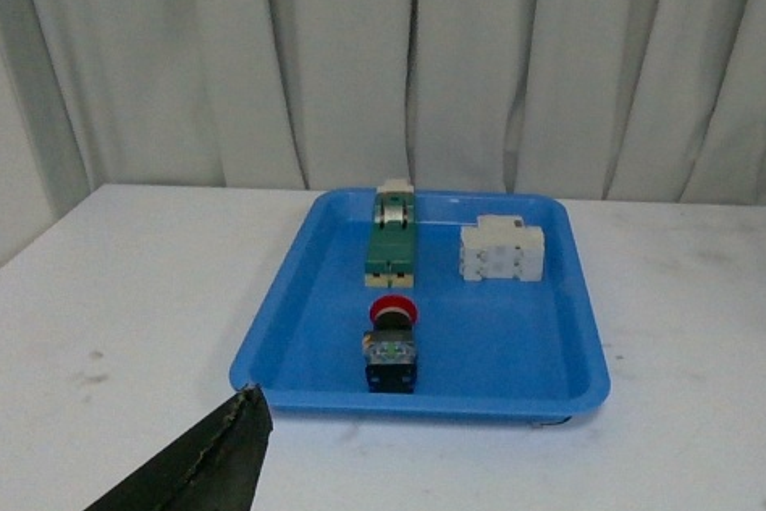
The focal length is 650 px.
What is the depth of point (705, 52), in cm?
66.6
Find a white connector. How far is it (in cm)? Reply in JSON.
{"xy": [501, 246], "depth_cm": 59.1}
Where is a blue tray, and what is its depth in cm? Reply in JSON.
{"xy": [509, 348], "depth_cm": 52.9}
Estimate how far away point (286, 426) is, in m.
0.45
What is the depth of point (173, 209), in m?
0.72
